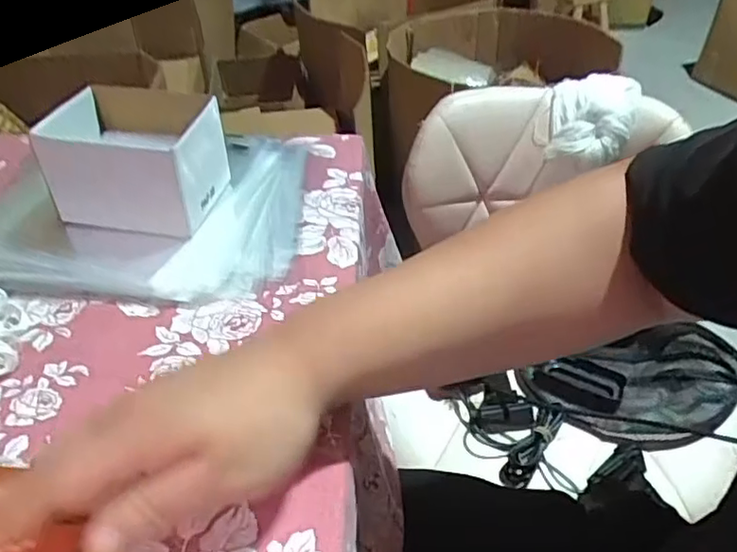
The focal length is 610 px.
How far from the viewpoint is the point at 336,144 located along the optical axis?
632mm

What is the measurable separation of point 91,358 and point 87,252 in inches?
5.31

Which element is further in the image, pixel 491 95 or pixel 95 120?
pixel 491 95

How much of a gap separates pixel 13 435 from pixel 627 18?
104.26 inches

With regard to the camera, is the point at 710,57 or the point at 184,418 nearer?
the point at 184,418

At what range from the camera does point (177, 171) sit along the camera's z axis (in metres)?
0.446

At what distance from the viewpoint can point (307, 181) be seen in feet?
1.898

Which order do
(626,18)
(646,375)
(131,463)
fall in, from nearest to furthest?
(131,463) < (646,375) < (626,18)

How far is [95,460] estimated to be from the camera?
26.9 centimetres

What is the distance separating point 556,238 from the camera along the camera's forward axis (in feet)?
1.257

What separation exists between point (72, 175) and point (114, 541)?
1.006 ft

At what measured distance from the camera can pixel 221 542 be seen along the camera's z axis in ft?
1.040

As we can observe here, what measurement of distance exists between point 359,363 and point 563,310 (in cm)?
13.0

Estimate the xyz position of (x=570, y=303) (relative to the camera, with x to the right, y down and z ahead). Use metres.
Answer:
(0.122, 0.017, 0.367)

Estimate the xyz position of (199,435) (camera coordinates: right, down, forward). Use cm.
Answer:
(-7.7, 7.2, 27.6)

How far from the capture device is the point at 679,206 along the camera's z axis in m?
0.322

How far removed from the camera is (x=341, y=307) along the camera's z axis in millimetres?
340

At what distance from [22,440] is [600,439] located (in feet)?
2.081

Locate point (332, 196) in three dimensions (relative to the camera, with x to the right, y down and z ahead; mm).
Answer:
(-33, -74, 562)

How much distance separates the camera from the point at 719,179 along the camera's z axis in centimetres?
31.0

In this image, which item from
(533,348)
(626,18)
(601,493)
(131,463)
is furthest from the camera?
(626,18)

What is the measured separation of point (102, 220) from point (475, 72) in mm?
1301

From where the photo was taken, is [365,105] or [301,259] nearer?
[301,259]
